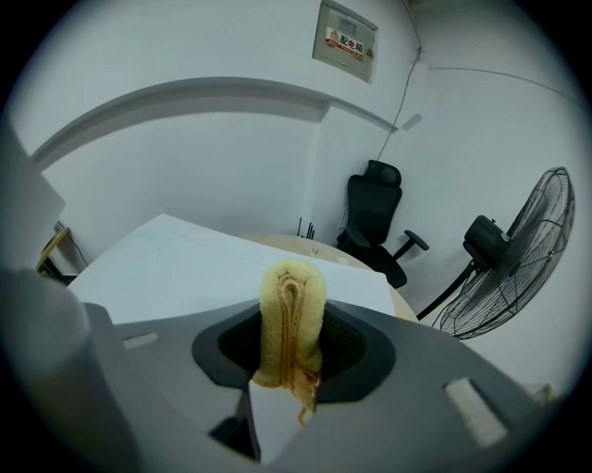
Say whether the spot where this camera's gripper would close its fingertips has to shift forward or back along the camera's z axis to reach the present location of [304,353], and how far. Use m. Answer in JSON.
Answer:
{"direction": "back", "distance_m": 0.031}

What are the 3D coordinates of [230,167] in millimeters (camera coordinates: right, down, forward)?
(-426, -431, 831)

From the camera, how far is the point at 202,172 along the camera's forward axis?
77.8 cm

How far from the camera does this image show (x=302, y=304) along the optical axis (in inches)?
3.16

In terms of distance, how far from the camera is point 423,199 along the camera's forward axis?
86.5 cm

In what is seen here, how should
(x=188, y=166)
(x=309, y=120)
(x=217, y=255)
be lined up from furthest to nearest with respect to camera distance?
(x=309, y=120) → (x=188, y=166) → (x=217, y=255)

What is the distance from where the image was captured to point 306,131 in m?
0.85

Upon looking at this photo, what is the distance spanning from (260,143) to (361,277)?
955 millimetres

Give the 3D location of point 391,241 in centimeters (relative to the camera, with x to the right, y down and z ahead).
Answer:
(90.7, 8.2, 116.9)

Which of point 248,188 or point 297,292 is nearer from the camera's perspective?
point 297,292

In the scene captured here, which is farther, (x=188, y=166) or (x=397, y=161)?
(x=397, y=161)

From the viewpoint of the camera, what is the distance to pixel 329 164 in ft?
3.10

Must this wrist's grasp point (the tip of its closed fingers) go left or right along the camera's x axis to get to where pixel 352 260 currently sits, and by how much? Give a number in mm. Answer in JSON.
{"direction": "right", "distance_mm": 262}

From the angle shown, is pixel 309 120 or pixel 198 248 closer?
pixel 198 248

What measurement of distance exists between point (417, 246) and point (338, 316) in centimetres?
129.7

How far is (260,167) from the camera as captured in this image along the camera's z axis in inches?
35.34

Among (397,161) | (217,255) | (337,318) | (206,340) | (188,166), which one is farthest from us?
(397,161)

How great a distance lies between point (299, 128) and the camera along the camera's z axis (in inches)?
32.37

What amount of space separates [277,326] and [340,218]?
126.9cm

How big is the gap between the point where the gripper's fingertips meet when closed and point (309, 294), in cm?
3.4

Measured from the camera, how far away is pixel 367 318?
6.6 cm

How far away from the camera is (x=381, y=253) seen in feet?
3.66

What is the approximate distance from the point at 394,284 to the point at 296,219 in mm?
935

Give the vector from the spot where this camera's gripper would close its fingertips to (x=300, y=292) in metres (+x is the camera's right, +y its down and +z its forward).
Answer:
(0.010, -0.017, -0.025)

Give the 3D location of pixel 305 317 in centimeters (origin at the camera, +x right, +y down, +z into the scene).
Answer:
(0.6, 5.2, 7.8)

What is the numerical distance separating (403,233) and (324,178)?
844 millimetres

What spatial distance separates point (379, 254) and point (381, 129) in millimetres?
1034
